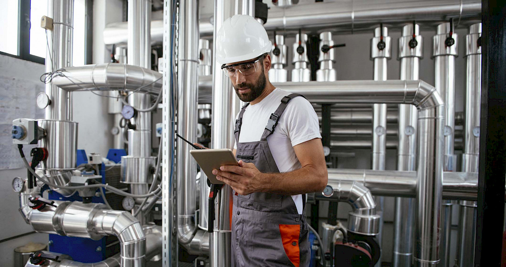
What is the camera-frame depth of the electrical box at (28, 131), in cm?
157.0
